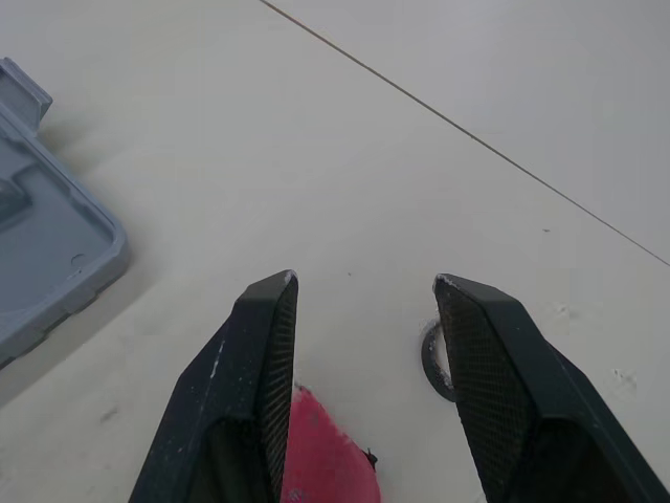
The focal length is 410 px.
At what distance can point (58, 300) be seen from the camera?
0.160m

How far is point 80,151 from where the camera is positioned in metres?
0.212

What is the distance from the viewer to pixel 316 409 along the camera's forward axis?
159mm

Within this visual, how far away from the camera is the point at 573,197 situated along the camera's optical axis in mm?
247

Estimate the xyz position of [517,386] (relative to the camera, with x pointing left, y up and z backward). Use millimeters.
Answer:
(-28, -20, -62)

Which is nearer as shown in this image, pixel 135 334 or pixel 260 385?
pixel 260 385

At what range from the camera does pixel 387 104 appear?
26.6 cm

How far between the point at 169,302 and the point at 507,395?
15.4 cm

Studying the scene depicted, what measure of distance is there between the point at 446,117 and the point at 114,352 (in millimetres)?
231

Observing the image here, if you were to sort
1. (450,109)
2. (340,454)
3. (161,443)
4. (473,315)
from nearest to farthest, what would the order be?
(161,443) → (473,315) → (340,454) → (450,109)

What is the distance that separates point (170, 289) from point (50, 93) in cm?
14.7

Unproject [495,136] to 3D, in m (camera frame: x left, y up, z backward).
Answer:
(-0.104, 0.077, -0.264)

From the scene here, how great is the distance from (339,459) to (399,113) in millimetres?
204

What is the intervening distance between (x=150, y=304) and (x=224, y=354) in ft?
0.430

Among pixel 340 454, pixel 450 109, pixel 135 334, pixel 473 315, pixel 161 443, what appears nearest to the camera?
pixel 161 443

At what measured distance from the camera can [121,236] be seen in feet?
0.570

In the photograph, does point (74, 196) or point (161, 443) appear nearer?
point (161, 443)

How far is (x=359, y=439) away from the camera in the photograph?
16.1 centimetres

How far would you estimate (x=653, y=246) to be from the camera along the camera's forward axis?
0.775ft

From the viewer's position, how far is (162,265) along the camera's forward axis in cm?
18.8

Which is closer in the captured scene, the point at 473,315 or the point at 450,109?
the point at 473,315

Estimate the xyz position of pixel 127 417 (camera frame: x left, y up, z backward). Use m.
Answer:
(0.082, -0.063, -0.159)

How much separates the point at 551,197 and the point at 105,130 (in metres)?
0.259
